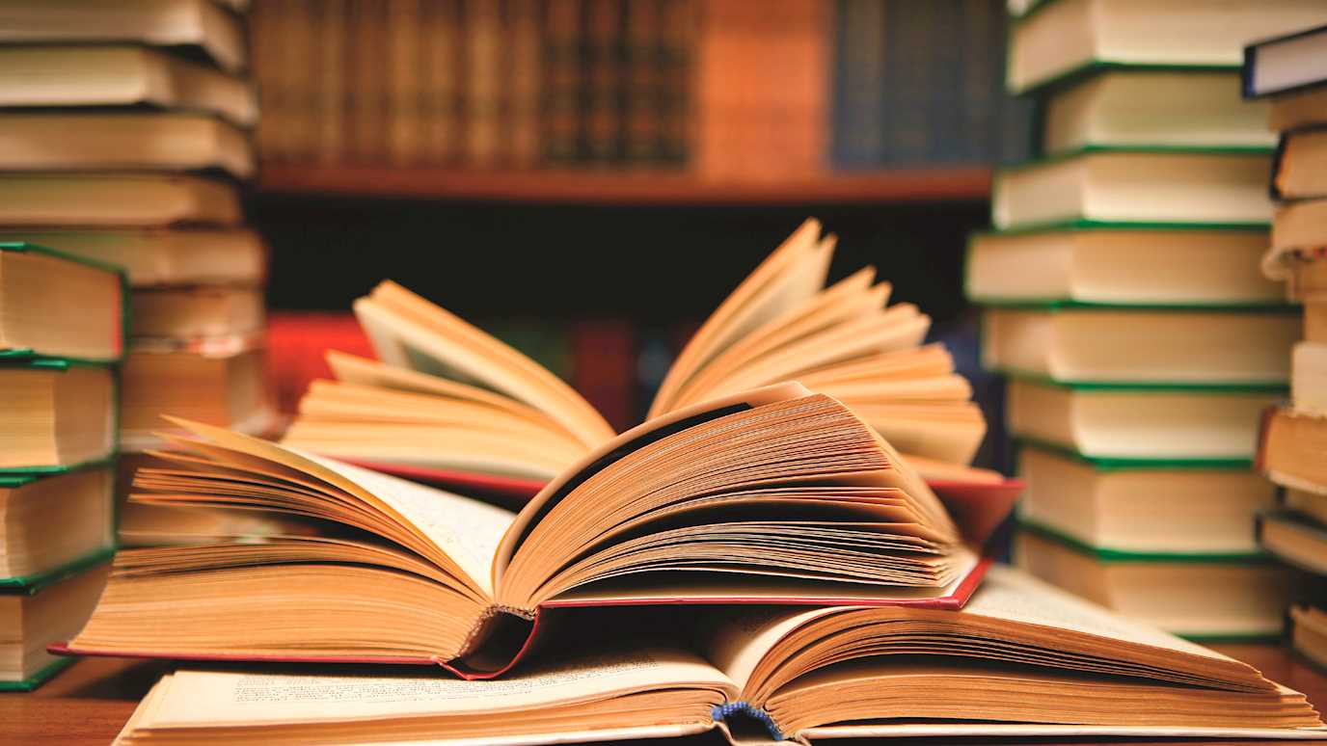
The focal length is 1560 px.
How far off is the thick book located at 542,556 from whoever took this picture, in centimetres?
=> 49.0
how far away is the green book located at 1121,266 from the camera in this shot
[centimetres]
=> 62.4
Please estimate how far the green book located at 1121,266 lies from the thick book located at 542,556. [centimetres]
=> 27.8
